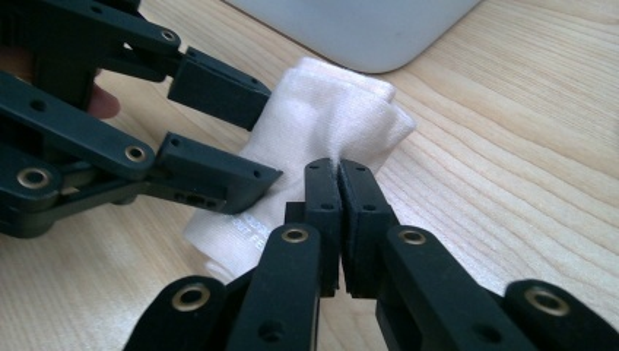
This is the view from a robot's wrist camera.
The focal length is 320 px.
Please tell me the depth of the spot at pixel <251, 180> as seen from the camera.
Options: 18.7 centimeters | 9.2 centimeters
9.2 centimeters

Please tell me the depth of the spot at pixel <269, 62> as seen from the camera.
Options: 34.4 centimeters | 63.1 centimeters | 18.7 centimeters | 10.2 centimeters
18.7 centimeters

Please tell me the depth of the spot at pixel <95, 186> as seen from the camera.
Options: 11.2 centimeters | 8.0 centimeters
8.0 centimeters

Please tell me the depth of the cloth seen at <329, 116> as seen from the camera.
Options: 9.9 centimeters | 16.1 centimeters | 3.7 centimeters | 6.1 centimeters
9.9 centimeters

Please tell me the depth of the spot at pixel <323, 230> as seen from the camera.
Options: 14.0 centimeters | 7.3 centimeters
7.3 centimeters

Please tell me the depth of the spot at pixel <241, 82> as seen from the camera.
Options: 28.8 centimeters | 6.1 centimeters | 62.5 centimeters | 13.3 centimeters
13.3 centimeters

